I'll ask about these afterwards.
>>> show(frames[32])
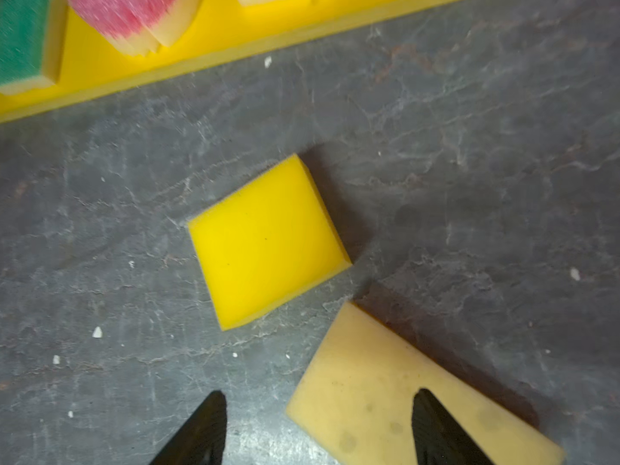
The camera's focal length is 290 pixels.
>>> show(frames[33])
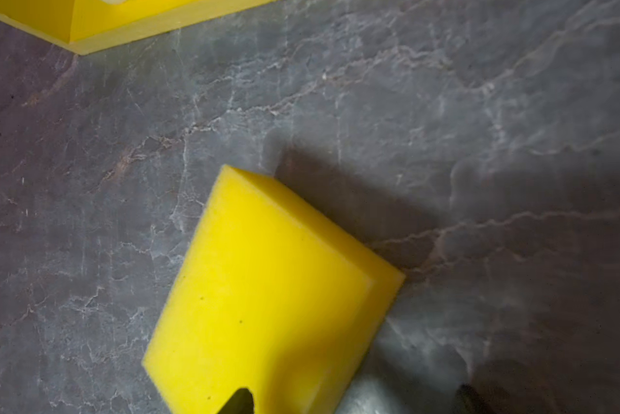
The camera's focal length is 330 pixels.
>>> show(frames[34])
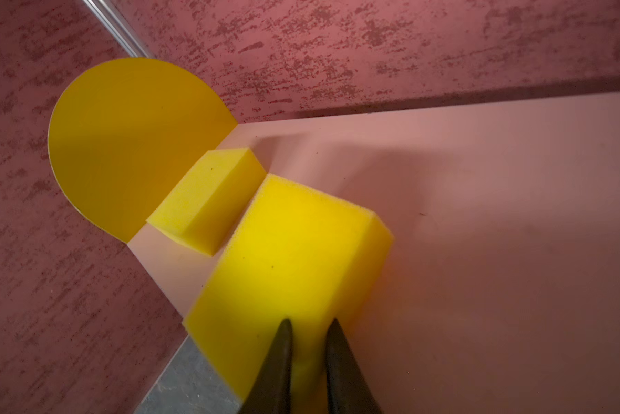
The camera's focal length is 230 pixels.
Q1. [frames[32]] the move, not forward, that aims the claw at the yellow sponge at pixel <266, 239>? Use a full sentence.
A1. Lining up the fingers on the yellow sponge at pixel <266, 239> means moving them 2.6 cm to the left and 1.1 cm up.

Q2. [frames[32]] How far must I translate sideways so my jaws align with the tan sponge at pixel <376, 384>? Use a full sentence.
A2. I need to move sideways to line up with the tan sponge at pixel <376, 384>, and the move is 3.4 cm to the right.

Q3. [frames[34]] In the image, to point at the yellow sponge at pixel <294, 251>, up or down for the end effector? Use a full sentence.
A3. For pointing at the yellow sponge at pixel <294, 251>, the required shift in the wrist image is up.

